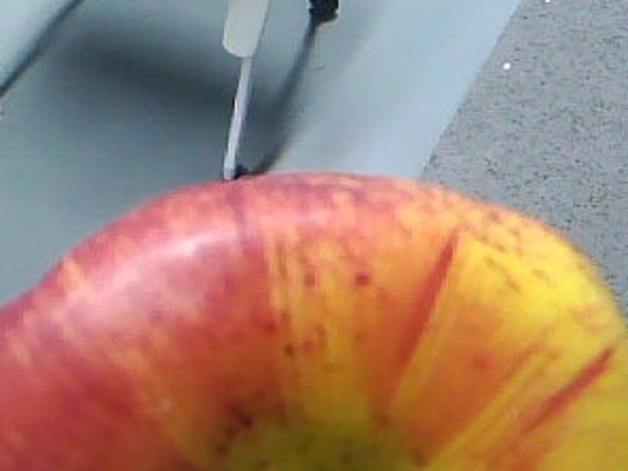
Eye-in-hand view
| d(pixel (390, 265), pixel (449, 222)) (inches) | 0.3 |
| true distance pixel (544, 453) to pixel (409, 288) (inches) | 0.7 |
| pixel (409, 288) camera depth (inches) | 3.5 |
| pixel (449, 222) depth value (inches) | 3.7 |
| viewer distance to pixel (390, 265) (inches) | 3.6 |
| depth of pixel (544, 453) (inches) | 3.5 |
| Euclidean distance pixel (161, 3) to pixel (497, 144) (inches) | 60.0 |
| further back: pixel (161, 3) or pixel (497, 144) | pixel (161, 3) |
